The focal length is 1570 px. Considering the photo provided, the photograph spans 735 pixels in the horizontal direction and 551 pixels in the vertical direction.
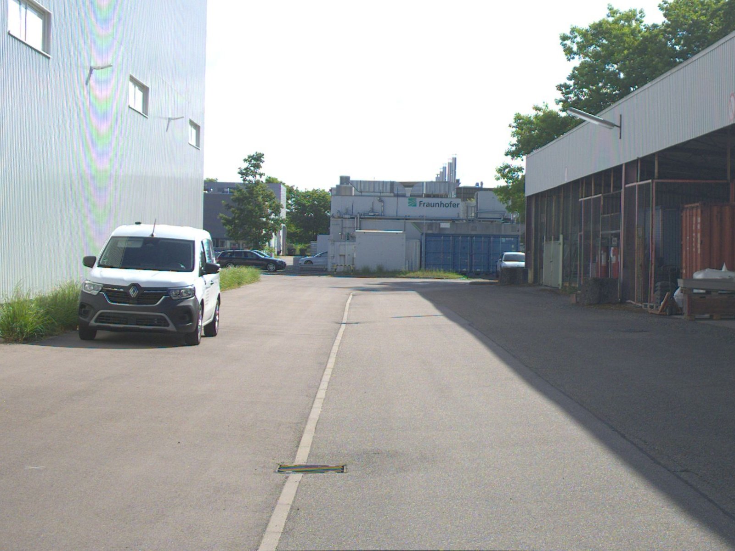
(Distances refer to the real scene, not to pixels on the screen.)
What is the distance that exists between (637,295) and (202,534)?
3534 centimetres

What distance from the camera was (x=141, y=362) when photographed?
20279mm

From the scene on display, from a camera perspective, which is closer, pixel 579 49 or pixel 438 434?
pixel 438 434

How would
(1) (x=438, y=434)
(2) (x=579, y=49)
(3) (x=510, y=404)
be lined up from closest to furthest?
(1) (x=438, y=434)
(3) (x=510, y=404)
(2) (x=579, y=49)

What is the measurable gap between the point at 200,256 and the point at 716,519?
17.4m

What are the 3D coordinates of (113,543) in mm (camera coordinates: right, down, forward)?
(-1331, 1397, 8278)

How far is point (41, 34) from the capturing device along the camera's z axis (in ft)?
112

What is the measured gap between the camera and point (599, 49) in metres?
79.4

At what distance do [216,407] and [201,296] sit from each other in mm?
8111

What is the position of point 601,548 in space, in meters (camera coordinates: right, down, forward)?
(1.20, 1.39, 8.06)

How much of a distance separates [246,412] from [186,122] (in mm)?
44055

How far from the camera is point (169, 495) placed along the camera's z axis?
985 cm

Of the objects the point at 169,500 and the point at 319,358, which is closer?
the point at 169,500

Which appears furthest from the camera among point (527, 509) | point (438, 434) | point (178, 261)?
point (178, 261)

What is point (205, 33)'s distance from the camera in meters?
63.4

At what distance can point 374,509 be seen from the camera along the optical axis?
31.6 ft

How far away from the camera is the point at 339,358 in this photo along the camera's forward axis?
73.4 ft

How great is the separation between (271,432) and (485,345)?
11516 millimetres

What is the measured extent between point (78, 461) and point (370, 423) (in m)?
3.76

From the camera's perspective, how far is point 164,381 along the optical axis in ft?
58.3

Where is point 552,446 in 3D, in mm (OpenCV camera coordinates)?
(1453, 1334, 12331)

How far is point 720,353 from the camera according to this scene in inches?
895

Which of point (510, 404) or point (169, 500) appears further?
point (510, 404)
